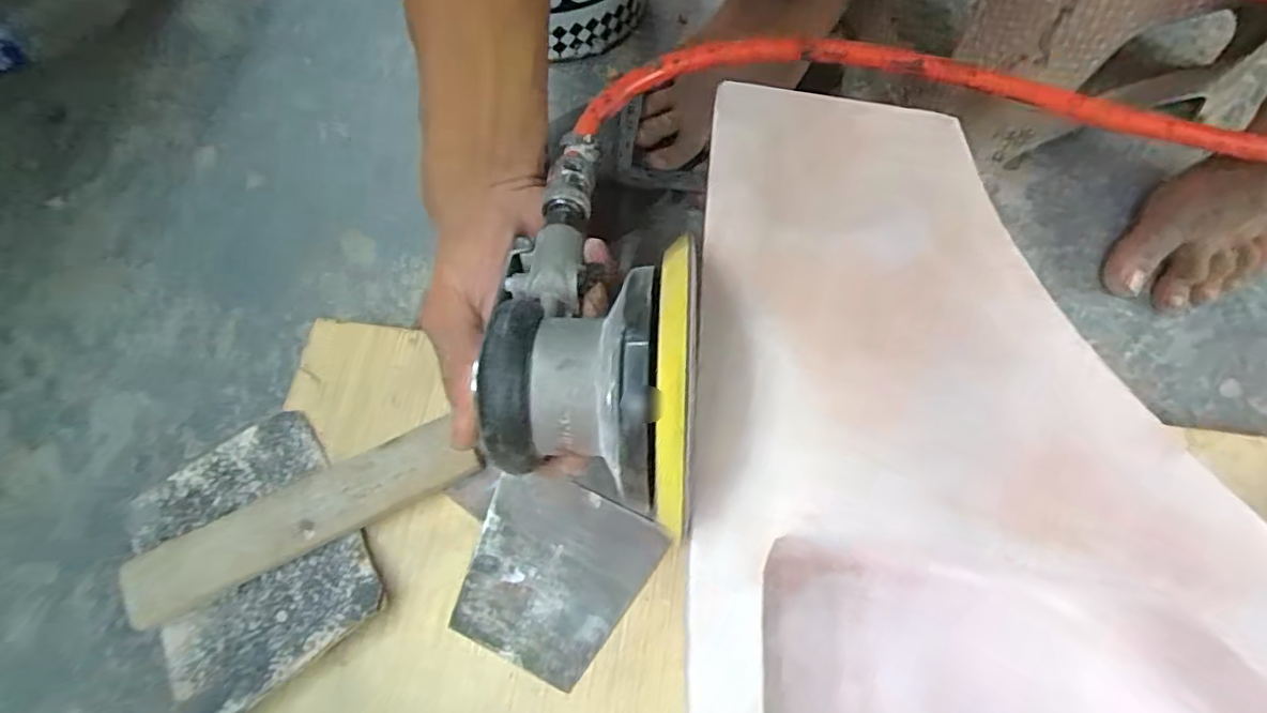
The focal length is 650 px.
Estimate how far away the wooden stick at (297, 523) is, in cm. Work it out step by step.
Edge pixels: (125, 614), (472, 450)
Actual size ≈ 21.9 cm
Size in pixels = √((472 - 125)² + (614 - 450)²) = 384 px
Depth = focal length × actual size / size in pixels = 650 × 21.9 / 384 = 37.1 cm
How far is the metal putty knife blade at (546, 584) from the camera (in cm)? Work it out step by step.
Edge pixels: (590, 491), (497, 654)
Actual size ≈ 10.5 cm
Size in pixels = √((590 - 497)² + (654 - 491)²) = 188 px
Depth = focal length × actual size / size in pixels = 650 × 10.5 / 188 = 36.3 cm
